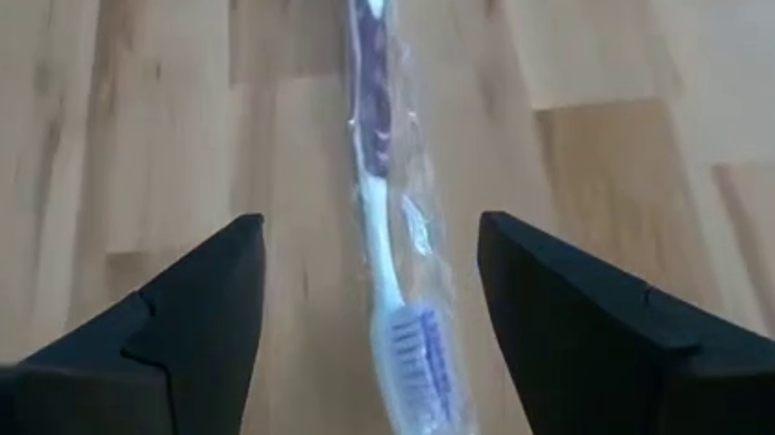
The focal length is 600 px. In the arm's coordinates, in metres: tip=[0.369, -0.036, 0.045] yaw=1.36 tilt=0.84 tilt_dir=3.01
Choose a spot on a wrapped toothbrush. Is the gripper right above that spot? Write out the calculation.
Wrapped toothbrush: pixel (380, 206)
Where the gripper would land: (385, 294)
Offset right in the picture ≈ 0.000 m
Offset up in the picture ≈ 0.025 m
Picture right, in the arm's axes = (cos(yaw), sin(yaw)) = (cos(1.36), sin(1.36)) = (0.209, 0.978)
Picture up, in the arm's axes = (-sin(yaw), cos(yaw)) = (-0.978, 0.209)
Move = offset right * picture right + offset up * picture up = 0.000 * (0.209, 0.978) + 0.025 * (-0.978, 0.209) = (-0.024, 0.005) m
Goal = tip + move = (0.369, -0.036) + (-0.024, 0.005) = (0.345, -0.031) m
Distance to move = sqrt((-0.024)^2 + 0.005^2) = 0.025 m
Lined up (within 0.02 m)? 0.025 >= 0.02, so no
